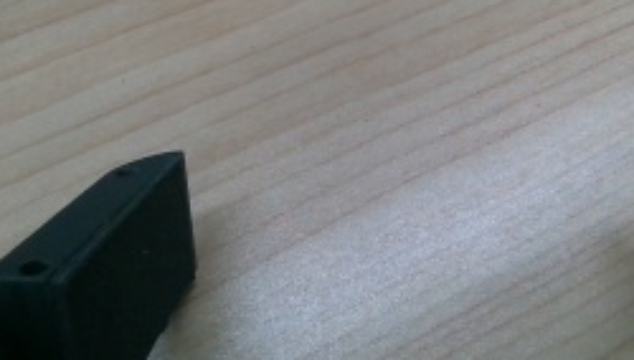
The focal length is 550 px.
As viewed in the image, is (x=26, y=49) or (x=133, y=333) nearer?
(x=133, y=333)

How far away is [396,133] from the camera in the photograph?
0.123 metres

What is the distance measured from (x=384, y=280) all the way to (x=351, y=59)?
55 mm

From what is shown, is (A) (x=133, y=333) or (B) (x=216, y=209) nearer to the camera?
(A) (x=133, y=333)

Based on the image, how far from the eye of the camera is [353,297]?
0.353ft

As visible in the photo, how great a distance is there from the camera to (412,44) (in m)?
0.133

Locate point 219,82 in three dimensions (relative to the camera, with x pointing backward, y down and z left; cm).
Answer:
(-13.2, -2.3, 2.3)

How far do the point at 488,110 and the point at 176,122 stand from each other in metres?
0.072

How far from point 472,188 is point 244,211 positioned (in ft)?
0.159

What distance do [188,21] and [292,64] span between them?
0.101 feet

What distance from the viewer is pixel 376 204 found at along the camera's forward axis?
0.379 feet

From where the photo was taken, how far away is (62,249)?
0.066 meters

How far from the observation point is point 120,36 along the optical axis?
0.461 ft

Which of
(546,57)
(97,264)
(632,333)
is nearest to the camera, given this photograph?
(97,264)

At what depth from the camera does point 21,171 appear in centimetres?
12.6

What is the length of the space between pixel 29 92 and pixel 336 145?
0.074 meters

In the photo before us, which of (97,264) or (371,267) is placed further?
(371,267)

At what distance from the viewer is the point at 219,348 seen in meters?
0.106

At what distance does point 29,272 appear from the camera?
6.5cm

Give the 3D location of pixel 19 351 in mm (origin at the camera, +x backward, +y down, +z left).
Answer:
(-65, 19, 33)

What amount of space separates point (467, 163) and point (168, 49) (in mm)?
78

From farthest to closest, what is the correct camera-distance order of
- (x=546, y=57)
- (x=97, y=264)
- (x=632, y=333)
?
1. (x=546, y=57)
2. (x=632, y=333)
3. (x=97, y=264)

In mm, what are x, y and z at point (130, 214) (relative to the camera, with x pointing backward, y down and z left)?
(-74, 4, 24)
